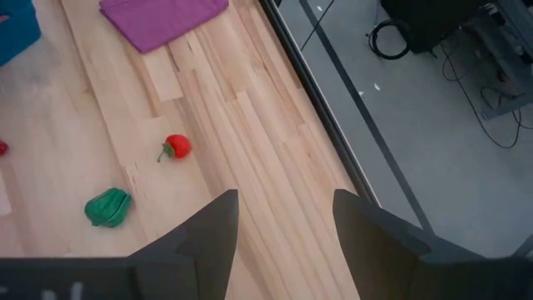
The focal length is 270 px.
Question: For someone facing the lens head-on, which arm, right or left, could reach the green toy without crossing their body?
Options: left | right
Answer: right

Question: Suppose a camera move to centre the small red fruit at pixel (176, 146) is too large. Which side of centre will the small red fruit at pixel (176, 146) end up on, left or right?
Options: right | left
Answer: right

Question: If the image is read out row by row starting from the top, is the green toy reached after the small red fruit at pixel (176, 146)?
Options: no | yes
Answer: yes

